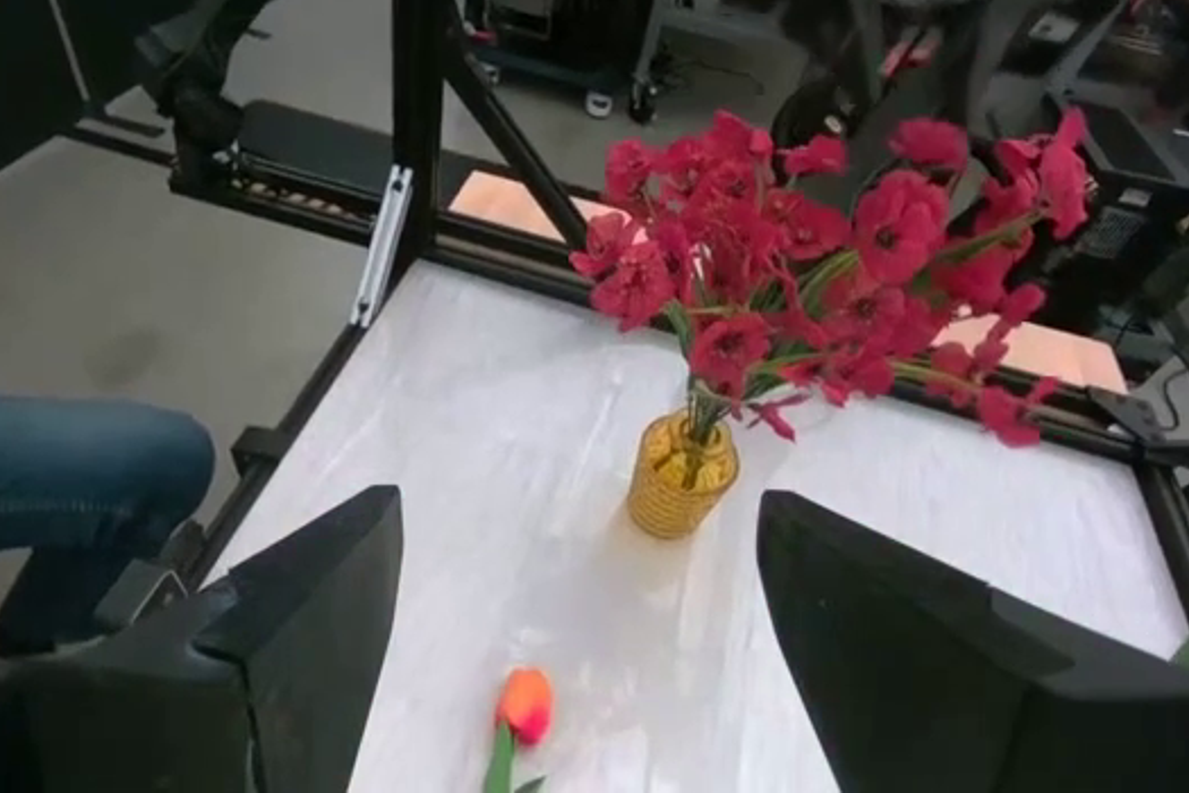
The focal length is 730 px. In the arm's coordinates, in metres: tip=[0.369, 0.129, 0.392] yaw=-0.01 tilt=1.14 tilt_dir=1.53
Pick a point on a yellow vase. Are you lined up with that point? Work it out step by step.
Yellow vase: at (673, 499)
Going straight down, the gripper lands: below the image
Error right in the image ≈ 0.122 m
Error up in the image ≈ 0.252 m
Image right, in the arm's axes = (cos(yaw), sin(yaw)) = (cos(-0.01), sin(-0.01)) = (1.000, -0.010)
Image up, in the arm's axes = (-sin(yaw), cos(yaw)) = (0.010, 1.000)
Move = error right · image right + error up · image up = 0.122 · (1.000, -0.010) + 0.252 · (0.010, 1.000) = (0.125, 0.251) m
New position = tip + move = (0.369, 0.129) + (0.125, 0.251) = (0.494, 0.380) m
Length of the move = √(0.125² + 0.251²) = 0.280 m
Lined up (within 0.02 m)? 0.280 ≥ 0.02, so no
